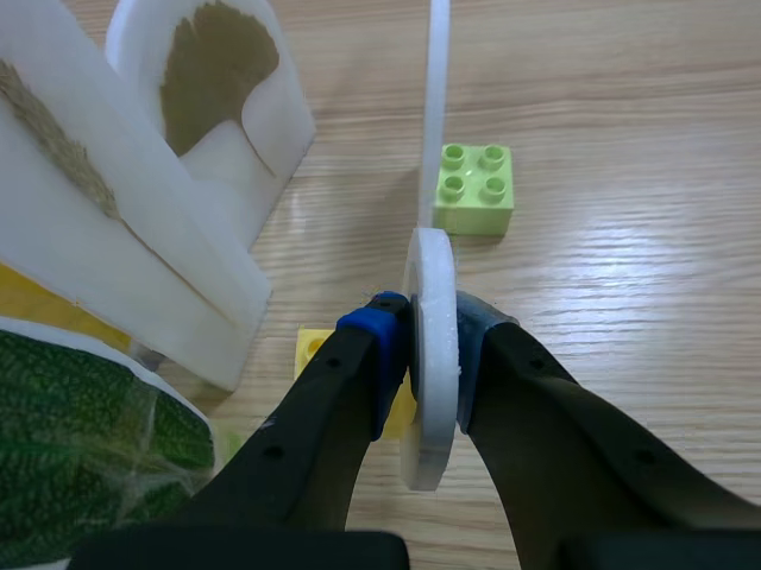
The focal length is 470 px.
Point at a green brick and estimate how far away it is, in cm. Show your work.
Location: (473, 192)
Edge pixels: (473, 235), (475, 146)
Size in pixels = √((475 - 473)² + (235 - 146)²) = 89 px
True size ≈ 3.7 cm
Depth = focal length · true size / size in pixels = 470 · 3.7 / 89 = 19.5 cm
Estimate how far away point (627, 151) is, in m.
0.206
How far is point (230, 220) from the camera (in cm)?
18.4
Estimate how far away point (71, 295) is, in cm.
10.6
